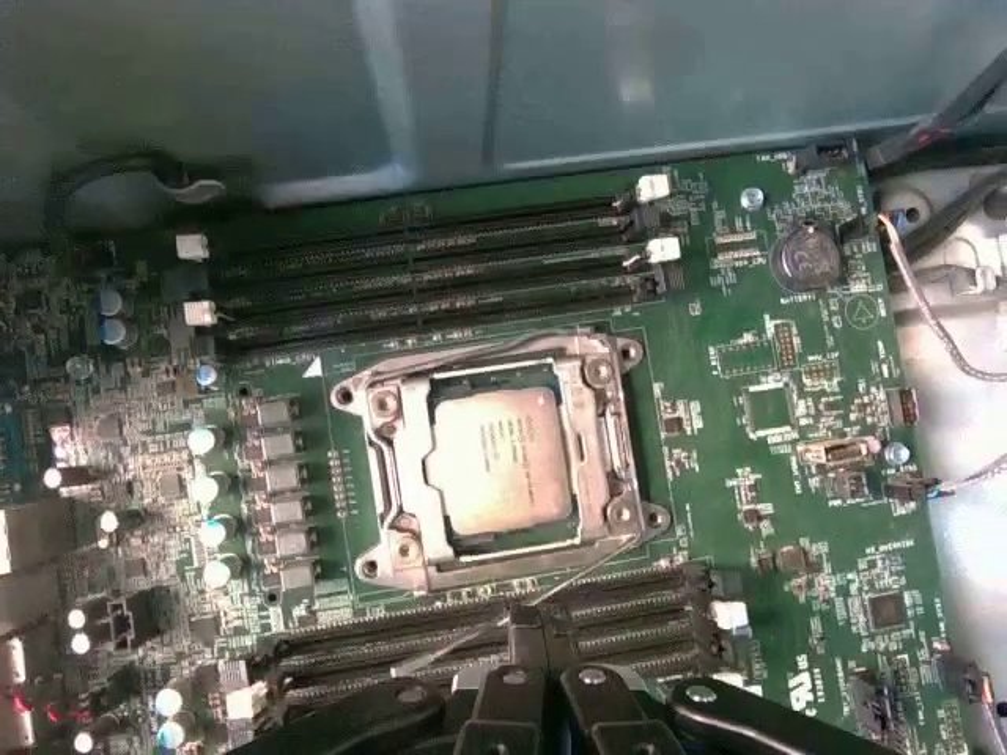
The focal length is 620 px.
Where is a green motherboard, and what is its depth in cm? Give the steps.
Pixel: (721, 282)
Edges: (84, 541), (915, 446)
Apparent size = √((915 - 84)² + (541 - 446)²) = 836 px
Real size ≈ 27.5 cm
Depth = focal length × real size / apparent size = 620 × 27.5 / 836 = 20.4 cm
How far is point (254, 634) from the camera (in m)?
0.194
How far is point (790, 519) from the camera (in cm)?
20.9
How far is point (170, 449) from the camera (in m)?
0.196
